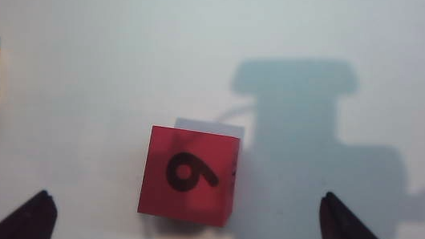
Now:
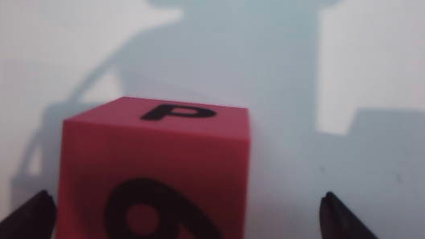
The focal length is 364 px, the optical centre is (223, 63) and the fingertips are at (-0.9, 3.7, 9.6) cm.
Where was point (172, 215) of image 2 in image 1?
[197, 170]
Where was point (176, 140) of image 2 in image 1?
[201, 135]
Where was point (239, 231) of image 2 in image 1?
[226, 178]
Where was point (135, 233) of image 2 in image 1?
[179, 178]
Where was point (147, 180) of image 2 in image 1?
[187, 153]
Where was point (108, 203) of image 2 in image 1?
[169, 163]
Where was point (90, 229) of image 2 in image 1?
[159, 175]
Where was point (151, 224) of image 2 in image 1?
[187, 174]
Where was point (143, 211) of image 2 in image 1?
[184, 168]
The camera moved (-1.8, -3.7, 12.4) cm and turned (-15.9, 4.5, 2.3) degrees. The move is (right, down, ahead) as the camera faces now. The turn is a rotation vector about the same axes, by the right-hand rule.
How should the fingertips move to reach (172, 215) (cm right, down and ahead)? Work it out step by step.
In image 1: (197, 170)
Lens distortion: small
Corrected for the turn = (197, 170) rotated by (15.9, -4.5, -2.3) degrees = (172, 68)
Disparity in y = 68 - 215 = -147 px
Pixels from centre = 68 - 63 = 5 px
Depth = (focal length · move down - pixels from centre · move ahead) / disparity = (364 · (-3.7) - 5 · 12.4) / (-147) = (-1346.8 - 62) / (-147) = -1408.8 / (-147) = 9.6 cm
Right of the camera = (x - centre x) · depth / focal length = (172 - 223) · 9.6 / 364 = -1.3 cm
Down from the camera = (y - centre y) · depth / focal length = (215 - 63) · 9.6 / 364 = 4.0 cm
Offset = (right, down, depth) - fingertips = (-1.3, 4.0, 9.6) - (-0.9, 3.7, 9.6) = (-0.4, 0.3, 0.0) cm
Between the fingers? yes
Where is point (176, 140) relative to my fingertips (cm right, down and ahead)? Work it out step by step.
In image 1: (201, 135)
Lens distortion: small
Corrected for the turn = (201, 135) rotated by (15.9, -4.5, -2.3) degrees = (173, 35)
Disparity in y = 35 - 140 = -105 px
Pixels from centre = 35 - 63 = -28 px
Depth = (focal length · move down - pixels from centre · move ahead) / disparity = (364 · (-3.7) - (-28) · 12.4) / (-105) = (-1346.8 - (-347.2)) / (-105) = -999.6 / (-105) = 9.5 cm
Right of the camera = (x - centre x) · depth / focal length = (176 - 223) · 9.5 / 364 = -1.2 cm
Down from the camera = (y - centre y) · depth / focal length = (140 - 63) · 9.5 / 364 = 2.0 cm
Offset = (right, down, depth) - fingertips = (-1.2, 2.0, 9.5) - (-0.9, 3.7, 9.6) = (-0.3, -1.7, -0.1) cm
Between the fingers? maybe
